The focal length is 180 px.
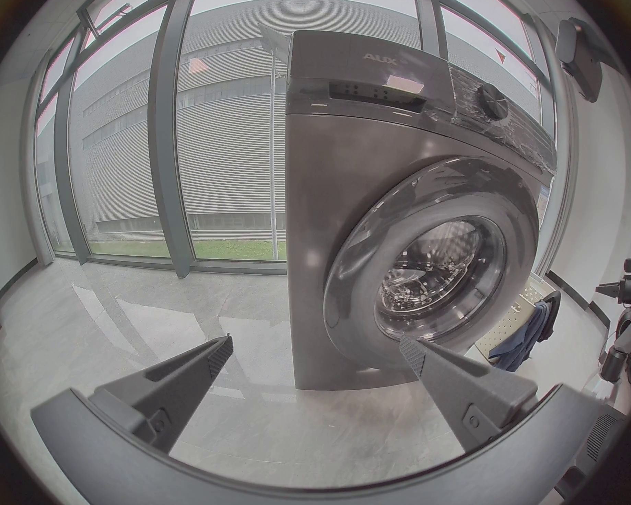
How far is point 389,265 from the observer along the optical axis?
10.01 inches

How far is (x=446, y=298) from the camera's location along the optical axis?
407mm

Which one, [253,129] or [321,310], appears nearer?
[321,310]

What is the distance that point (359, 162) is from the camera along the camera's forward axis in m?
0.201

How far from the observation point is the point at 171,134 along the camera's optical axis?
706mm

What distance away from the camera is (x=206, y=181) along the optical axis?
0.880 meters

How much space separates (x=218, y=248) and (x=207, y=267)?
150 mm

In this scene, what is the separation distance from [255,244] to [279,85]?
0.896 m

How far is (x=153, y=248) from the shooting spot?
1.024 m

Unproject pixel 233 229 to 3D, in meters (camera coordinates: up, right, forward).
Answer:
(0.141, -0.500, 1.022)

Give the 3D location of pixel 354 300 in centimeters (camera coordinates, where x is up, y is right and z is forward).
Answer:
(-7.3, 6.0, 26.4)

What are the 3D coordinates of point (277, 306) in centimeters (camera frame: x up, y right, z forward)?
(-27.0, -18.8, 86.6)

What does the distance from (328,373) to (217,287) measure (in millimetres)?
810

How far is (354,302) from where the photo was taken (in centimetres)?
26.5

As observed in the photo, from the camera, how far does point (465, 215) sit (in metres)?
0.226

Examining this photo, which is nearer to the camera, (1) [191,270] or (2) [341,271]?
(2) [341,271]

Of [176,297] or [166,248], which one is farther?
[166,248]

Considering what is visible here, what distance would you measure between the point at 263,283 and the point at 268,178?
1.961 ft

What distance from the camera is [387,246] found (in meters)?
0.231

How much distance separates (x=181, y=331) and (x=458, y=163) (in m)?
1.043

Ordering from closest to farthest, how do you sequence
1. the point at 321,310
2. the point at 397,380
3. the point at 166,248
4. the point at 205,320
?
1. the point at 321,310
2. the point at 397,380
3. the point at 205,320
4. the point at 166,248

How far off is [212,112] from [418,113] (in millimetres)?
1035

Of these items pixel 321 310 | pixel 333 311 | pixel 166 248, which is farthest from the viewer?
pixel 166 248
